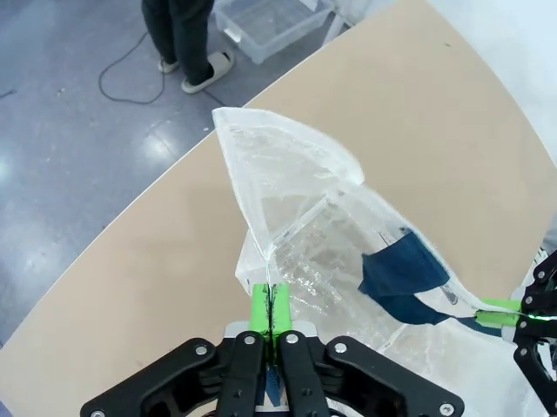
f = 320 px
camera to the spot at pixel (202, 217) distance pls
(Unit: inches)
17 in.
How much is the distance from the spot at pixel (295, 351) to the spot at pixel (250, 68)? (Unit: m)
1.45 m.
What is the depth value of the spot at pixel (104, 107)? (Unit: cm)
125 cm.
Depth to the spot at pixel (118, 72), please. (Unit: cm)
127 cm.
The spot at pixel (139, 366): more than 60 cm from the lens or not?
No.
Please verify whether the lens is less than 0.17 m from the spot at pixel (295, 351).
Yes.
